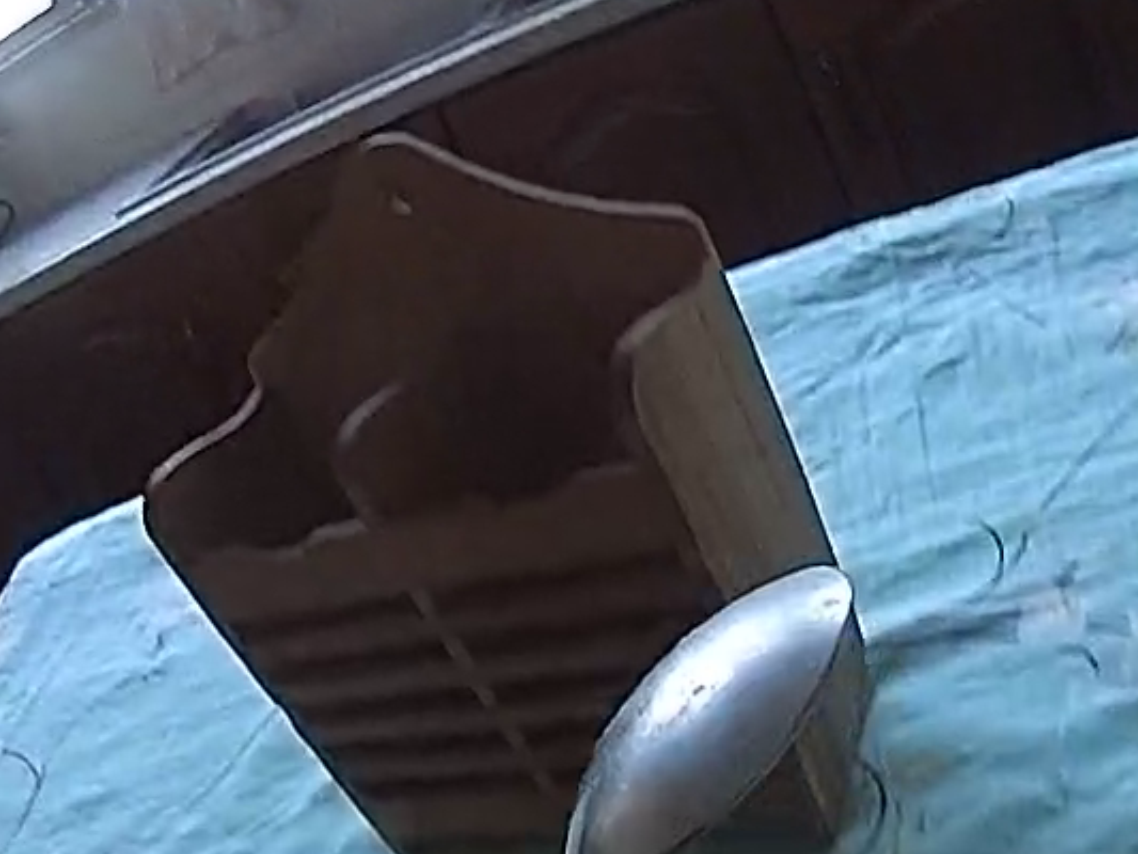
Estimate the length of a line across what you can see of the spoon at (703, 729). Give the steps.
Physical size ≈ 1.5 cm
Endpoints: (648, 676), (762, 786)
Size in the image = √((762 - 648)² + (786 - 676)²) = 158 px
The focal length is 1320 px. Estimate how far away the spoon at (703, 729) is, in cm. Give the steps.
Distance = focal length · physical size / size in the image = 1320 · 1.5 / 158 = 12.5 cm
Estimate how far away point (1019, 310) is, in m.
0.48
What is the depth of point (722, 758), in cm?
12.0
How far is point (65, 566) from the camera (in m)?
0.72
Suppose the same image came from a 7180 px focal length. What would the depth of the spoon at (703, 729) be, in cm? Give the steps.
Distance = focal length · physical size / size in the image = 7180 · 1.5 / 158 = 68.2 cm
